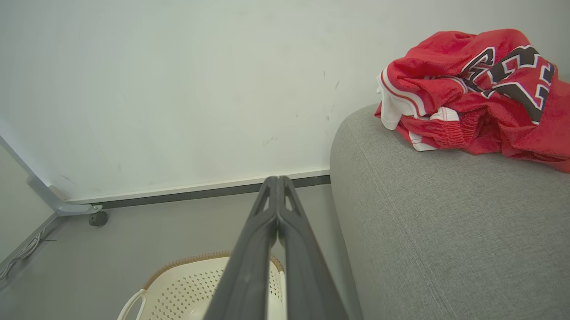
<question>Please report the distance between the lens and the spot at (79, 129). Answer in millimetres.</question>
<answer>It's 687 millimetres away.</answer>
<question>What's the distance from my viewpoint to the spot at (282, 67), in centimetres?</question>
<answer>I'd say 56.5 centimetres.</answer>
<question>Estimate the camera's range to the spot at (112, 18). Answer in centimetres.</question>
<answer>I'd estimate 50.4 centimetres.</answer>
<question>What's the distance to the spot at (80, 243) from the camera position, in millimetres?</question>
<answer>Roughly 764 millimetres.</answer>
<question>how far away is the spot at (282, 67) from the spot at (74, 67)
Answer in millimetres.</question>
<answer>approx 590 millimetres</answer>
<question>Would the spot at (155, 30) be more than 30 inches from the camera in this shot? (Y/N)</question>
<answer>N</answer>
